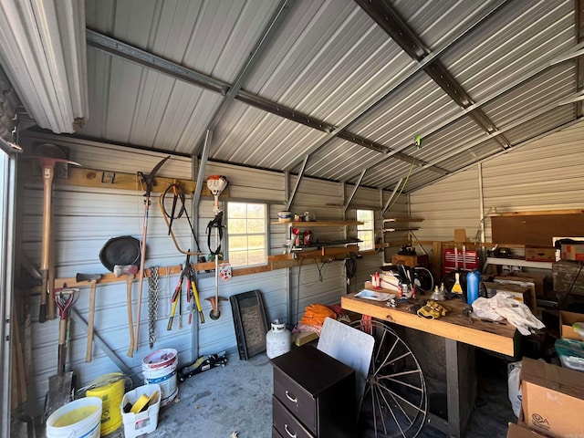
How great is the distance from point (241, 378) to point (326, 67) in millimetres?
3276

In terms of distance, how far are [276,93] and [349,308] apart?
215cm

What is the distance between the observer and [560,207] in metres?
4.39

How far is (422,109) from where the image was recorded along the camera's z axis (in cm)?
296

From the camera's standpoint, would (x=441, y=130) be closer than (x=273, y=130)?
No

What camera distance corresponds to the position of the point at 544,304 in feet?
12.4

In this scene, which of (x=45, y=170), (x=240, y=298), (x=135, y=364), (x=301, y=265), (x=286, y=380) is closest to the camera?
(x=286, y=380)

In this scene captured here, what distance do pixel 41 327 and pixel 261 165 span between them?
2883 mm

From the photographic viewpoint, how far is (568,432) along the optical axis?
4.05ft

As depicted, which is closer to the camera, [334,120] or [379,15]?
[379,15]

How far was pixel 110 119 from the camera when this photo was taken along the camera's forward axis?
2.16 metres

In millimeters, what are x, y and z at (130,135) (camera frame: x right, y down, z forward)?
(-1658, -860, 2412)

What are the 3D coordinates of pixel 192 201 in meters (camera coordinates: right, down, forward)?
(-1.22, -0.22, 2.89)

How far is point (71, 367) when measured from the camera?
218cm

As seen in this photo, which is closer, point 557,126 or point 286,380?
point 286,380

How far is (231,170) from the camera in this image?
3.27 metres

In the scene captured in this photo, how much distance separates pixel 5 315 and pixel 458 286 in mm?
3458

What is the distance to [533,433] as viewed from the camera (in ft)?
4.10

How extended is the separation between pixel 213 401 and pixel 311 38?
10.8ft

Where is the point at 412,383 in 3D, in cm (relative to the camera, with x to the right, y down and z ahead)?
(122, 166, 236)

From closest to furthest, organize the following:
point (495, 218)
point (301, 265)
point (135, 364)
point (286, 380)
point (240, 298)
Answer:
point (286, 380), point (135, 364), point (240, 298), point (301, 265), point (495, 218)

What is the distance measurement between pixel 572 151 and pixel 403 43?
4.81 metres

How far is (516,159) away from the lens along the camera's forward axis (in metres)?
4.84
